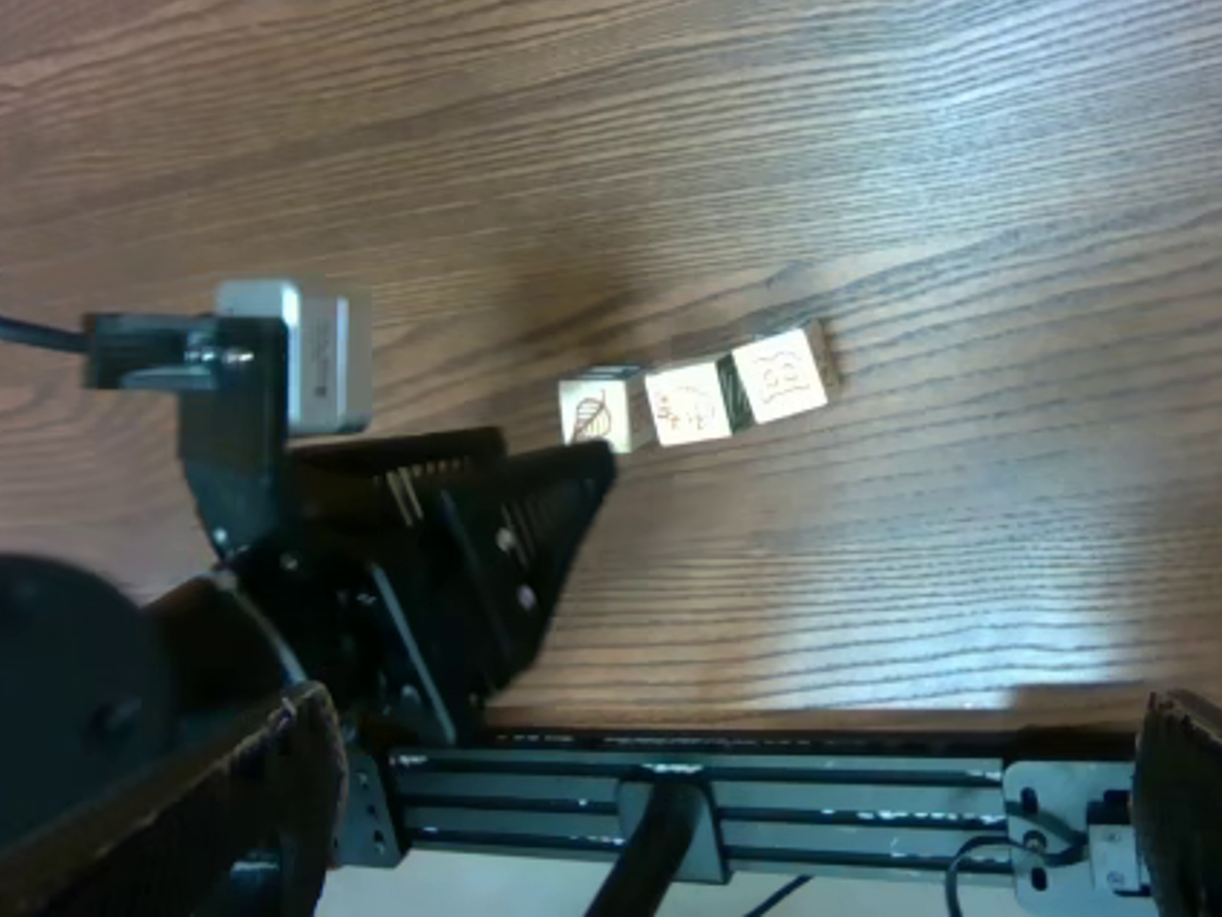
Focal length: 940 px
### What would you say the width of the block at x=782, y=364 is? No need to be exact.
3 cm.

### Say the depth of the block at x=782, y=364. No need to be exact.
35 cm.

